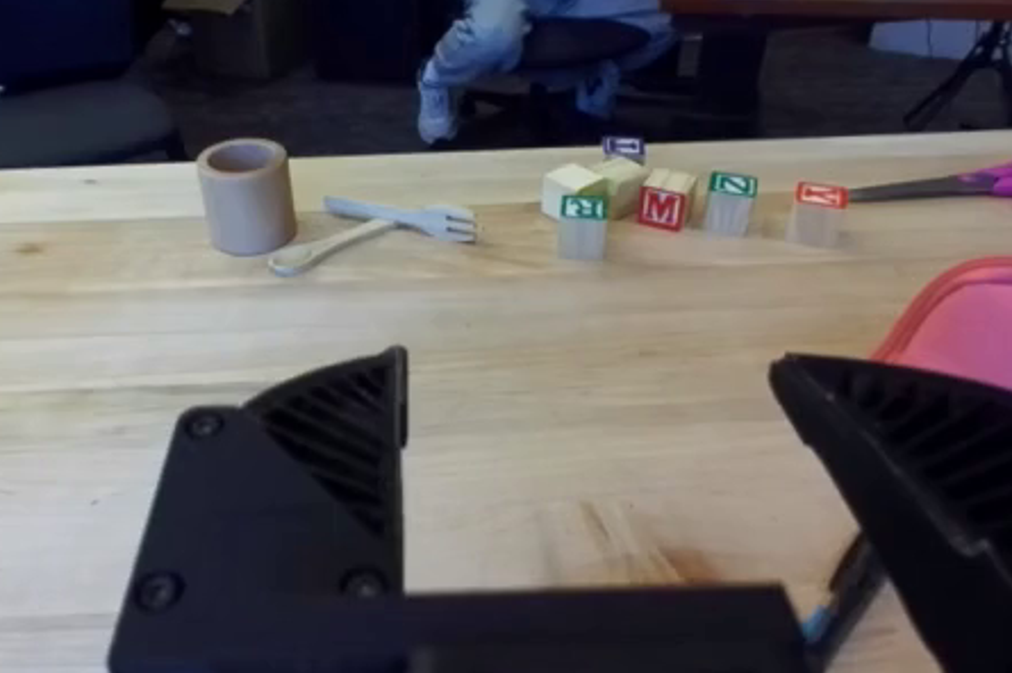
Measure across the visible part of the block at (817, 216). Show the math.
Physical size ≈ 3.8 cm
Opposite edges: (812, 243), (824, 185)
Size in the image = sqrt((824 - 812)^2 + (243 - 185)^2) = 59 px
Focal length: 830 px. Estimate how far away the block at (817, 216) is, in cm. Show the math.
Distance from the camera = focal length * physical size / size in the image = 830 * 3.8 / 59 = 53.5 cm
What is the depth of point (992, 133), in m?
0.668
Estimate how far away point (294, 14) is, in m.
3.328
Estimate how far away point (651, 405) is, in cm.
42.5
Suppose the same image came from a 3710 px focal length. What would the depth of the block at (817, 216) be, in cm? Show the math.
Distance from the camera = focal length * physical size / size in the image = 3710 * 3.8 / 59 = 238.9 cm
